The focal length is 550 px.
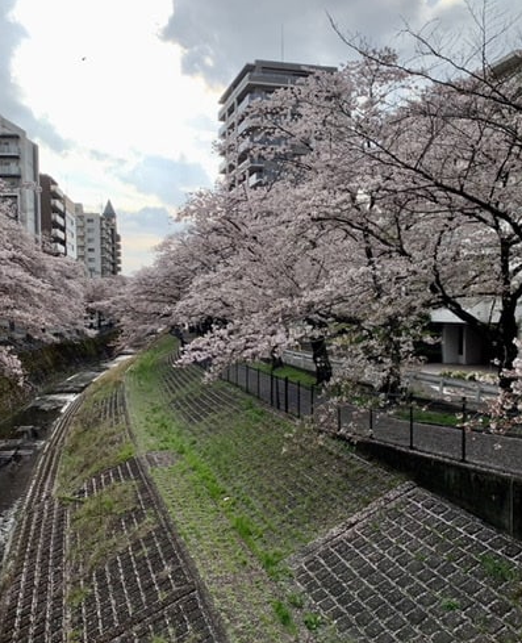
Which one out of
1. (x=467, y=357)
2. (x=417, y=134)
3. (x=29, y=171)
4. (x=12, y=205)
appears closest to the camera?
(x=417, y=134)

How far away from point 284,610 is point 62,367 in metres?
39.0

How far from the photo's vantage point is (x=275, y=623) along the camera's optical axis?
751 centimetres

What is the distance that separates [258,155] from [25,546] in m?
12.5

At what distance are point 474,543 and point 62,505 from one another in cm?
1075

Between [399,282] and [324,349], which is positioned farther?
[324,349]

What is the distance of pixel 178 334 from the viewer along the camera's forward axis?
40865mm

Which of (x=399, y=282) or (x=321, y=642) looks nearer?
(x=321, y=642)

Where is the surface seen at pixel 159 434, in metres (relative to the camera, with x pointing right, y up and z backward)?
(-3.44, -3.84, -18.50)

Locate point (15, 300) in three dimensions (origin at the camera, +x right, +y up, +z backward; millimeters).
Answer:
(-10131, 851, -22704)

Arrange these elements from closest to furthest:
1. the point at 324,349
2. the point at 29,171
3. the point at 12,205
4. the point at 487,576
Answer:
1. the point at 487,576
2. the point at 324,349
3. the point at 12,205
4. the point at 29,171

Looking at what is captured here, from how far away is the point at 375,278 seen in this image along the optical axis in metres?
10.6

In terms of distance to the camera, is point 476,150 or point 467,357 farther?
point 467,357

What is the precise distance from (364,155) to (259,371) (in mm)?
12166

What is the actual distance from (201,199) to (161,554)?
12979mm

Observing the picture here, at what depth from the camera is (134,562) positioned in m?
10.1

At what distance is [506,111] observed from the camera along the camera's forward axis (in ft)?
28.7

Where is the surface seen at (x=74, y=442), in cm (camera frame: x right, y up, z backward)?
(-720, -467, -2097)

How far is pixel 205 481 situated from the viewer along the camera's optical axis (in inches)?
526

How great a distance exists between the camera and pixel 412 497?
9.31 meters

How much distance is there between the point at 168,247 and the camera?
3267 cm

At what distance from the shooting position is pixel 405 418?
41.7 feet

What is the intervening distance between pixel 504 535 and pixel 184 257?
23.1 meters
